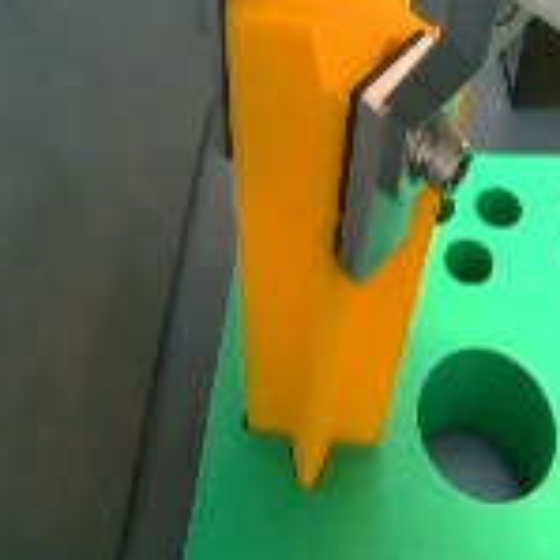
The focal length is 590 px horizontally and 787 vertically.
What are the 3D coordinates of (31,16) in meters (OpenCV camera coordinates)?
(-0.138, -0.110, 0.325)

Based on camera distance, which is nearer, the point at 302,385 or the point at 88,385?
the point at 302,385

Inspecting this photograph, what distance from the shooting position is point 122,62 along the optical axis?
366mm

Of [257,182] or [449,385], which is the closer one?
[257,182]

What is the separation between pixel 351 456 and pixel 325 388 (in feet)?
0.16

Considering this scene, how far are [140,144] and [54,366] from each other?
12.7 centimetres

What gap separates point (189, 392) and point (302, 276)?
6.25 inches

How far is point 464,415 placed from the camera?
0.901 ft

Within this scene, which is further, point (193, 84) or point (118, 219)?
point (193, 84)

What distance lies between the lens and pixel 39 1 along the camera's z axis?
1.090 feet

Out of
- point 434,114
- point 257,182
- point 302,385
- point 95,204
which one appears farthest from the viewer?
point 95,204

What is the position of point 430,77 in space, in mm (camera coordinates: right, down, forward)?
(29, -30, 116)

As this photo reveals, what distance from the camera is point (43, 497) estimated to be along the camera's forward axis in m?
0.25

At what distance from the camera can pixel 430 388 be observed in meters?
0.25

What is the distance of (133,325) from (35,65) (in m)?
0.12

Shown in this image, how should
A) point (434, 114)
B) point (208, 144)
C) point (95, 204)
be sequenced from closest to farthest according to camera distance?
point (434, 114) → point (95, 204) → point (208, 144)

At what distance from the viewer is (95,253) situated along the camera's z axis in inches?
12.09

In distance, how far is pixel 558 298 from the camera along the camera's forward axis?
26.0 centimetres

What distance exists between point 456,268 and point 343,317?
0.442ft

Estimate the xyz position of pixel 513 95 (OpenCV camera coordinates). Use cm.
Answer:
(15.7, -9.3, 40.0)

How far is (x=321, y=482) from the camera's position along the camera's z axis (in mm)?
226

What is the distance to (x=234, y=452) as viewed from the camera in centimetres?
23.5

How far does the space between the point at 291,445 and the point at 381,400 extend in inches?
1.66
